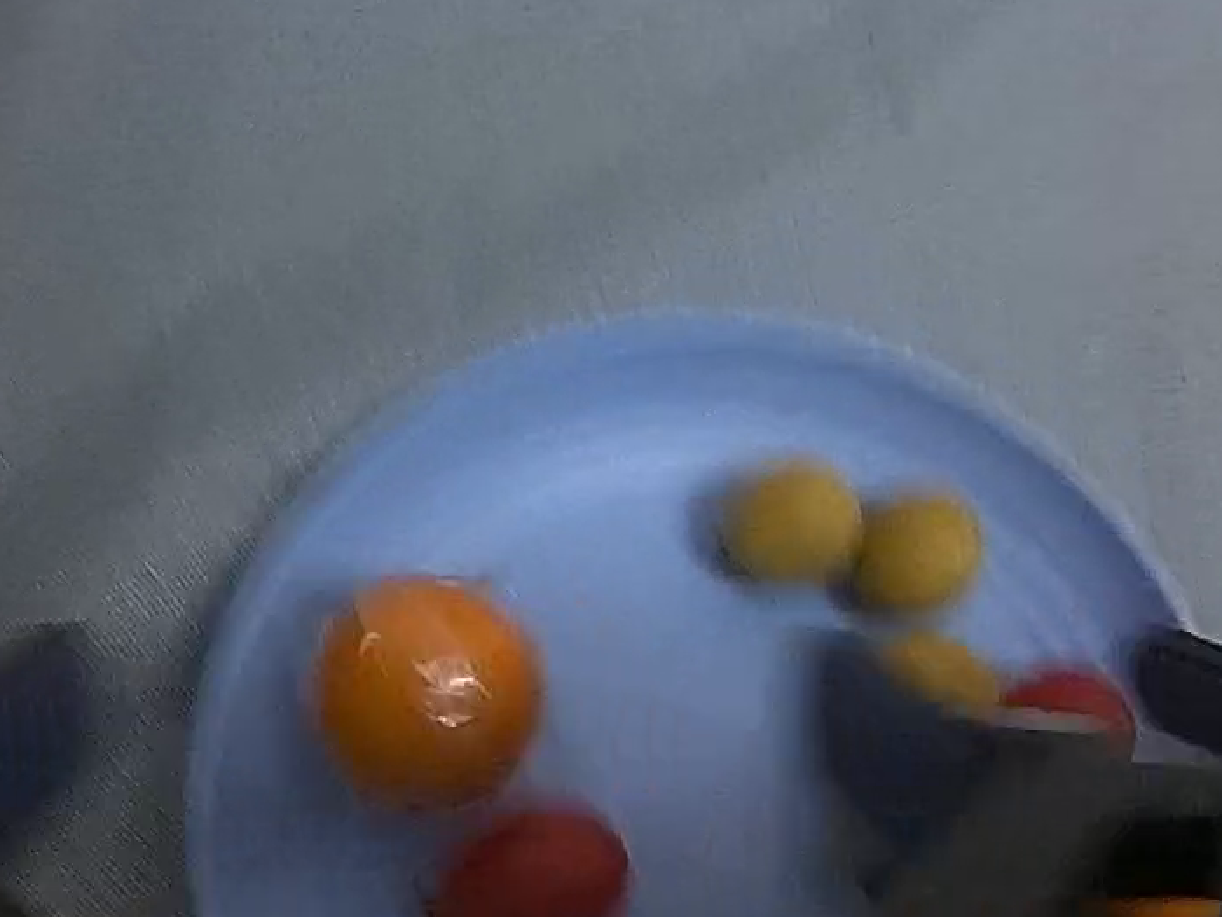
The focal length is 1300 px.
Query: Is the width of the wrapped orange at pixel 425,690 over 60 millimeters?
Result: No
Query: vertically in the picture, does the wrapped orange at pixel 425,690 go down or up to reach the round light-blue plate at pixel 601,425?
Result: up
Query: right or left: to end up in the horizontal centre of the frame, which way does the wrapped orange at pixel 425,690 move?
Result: right
